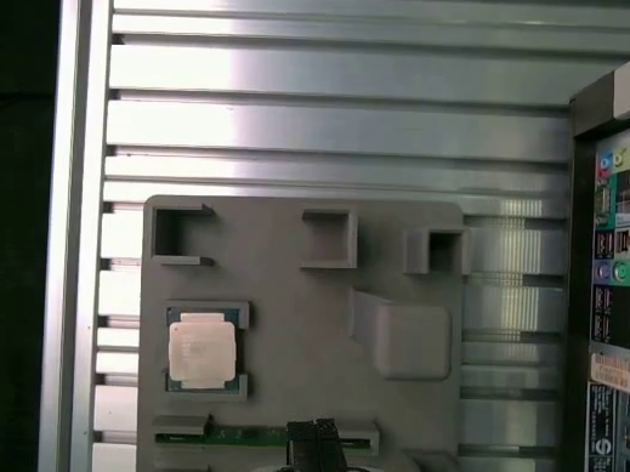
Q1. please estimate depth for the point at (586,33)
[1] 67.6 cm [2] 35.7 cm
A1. [2] 35.7 cm

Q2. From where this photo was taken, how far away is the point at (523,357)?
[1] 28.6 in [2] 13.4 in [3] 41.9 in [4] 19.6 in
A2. [2] 13.4 in

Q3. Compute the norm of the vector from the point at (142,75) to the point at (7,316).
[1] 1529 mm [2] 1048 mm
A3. [2] 1048 mm

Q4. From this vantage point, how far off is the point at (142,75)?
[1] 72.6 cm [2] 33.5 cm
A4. [2] 33.5 cm

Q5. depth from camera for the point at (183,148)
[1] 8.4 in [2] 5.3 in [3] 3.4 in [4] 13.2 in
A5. [4] 13.2 in

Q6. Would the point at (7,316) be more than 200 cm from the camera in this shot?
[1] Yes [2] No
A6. [2] No

